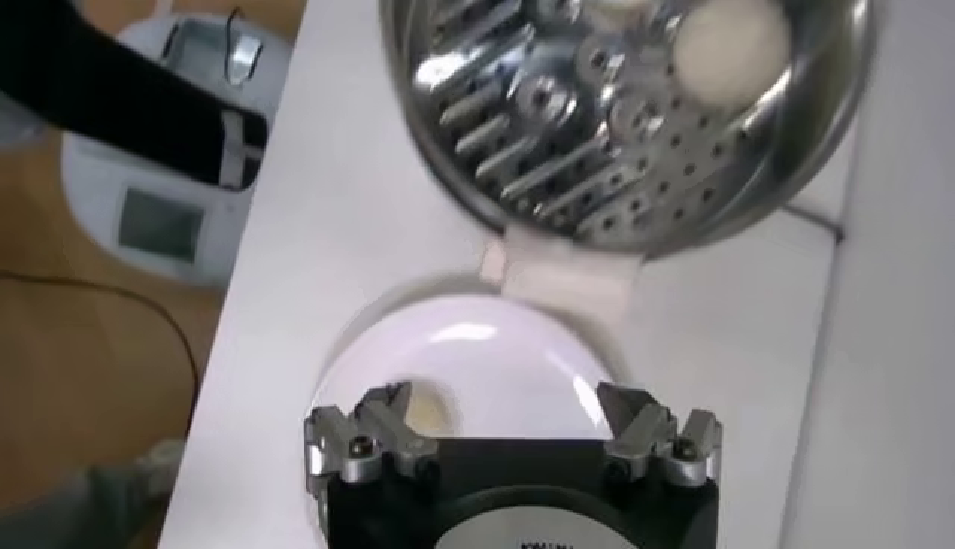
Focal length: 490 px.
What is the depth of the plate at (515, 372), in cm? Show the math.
Physical span: about 25.9 cm
Opposite edges: (333, 361), (606, 370)
Span in the image = sqrt((606 - 333)^2 + (370 - 361)^2) = 273 px
Distance = focal length * physical span / span in the image = 490 * 25.9 / 273 = 46.5 cm
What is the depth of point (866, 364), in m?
0.46
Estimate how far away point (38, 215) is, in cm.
127.7
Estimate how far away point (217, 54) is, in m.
1.09
